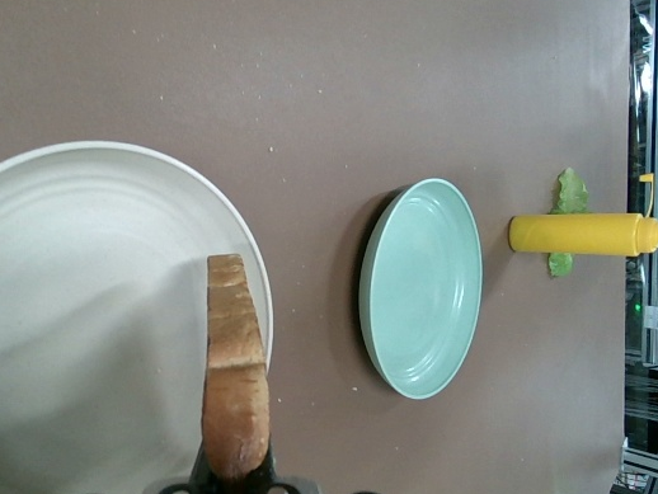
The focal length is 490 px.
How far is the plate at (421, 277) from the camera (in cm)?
44.1
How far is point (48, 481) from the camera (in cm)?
22.5
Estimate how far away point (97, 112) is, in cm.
25.2
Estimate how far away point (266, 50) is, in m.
0.329
